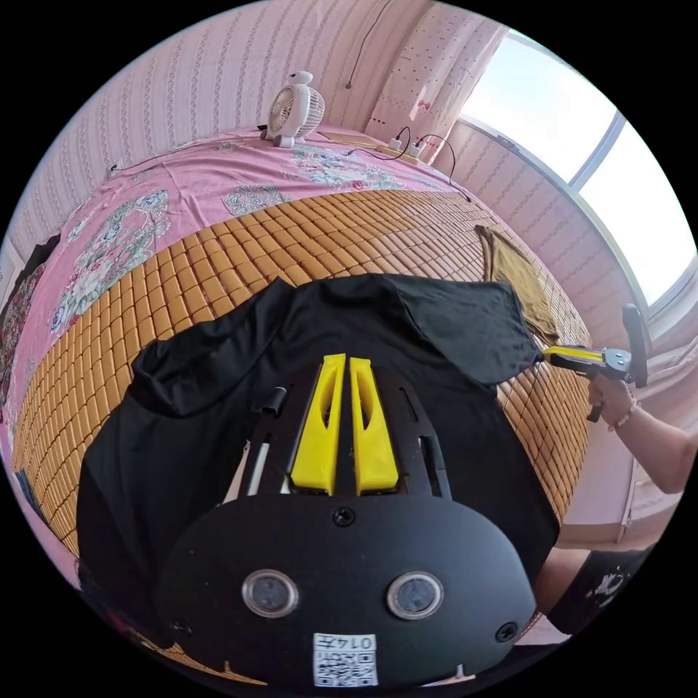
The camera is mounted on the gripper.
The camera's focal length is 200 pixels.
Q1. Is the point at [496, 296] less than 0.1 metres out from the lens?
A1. no

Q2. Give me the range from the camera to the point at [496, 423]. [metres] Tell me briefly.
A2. Close to 0.199 metres.

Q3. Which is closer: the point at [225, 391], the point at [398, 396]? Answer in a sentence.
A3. Pretty sure it's the point at [398, 396].

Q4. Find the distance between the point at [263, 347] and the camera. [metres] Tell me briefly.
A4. 0.172 metres from the camera.

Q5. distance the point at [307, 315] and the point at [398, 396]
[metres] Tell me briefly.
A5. Somewhere around 0.132 metres.

